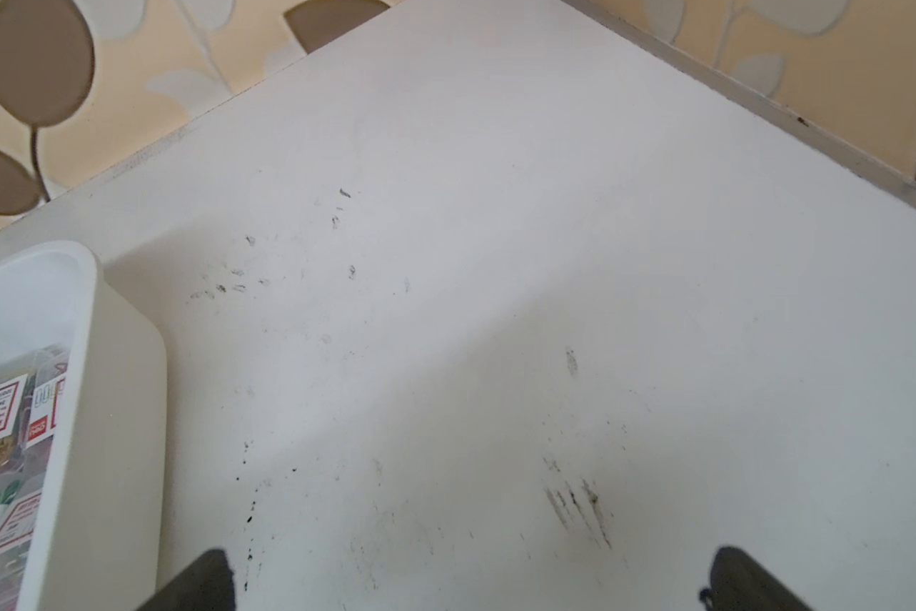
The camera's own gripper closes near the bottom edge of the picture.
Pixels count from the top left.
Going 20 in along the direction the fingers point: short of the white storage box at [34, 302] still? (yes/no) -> No.
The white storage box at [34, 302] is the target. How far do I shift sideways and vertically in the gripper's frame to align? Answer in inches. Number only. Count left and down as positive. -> (+9.9, +1.3)
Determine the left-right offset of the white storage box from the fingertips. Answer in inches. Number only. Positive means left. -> +9.9
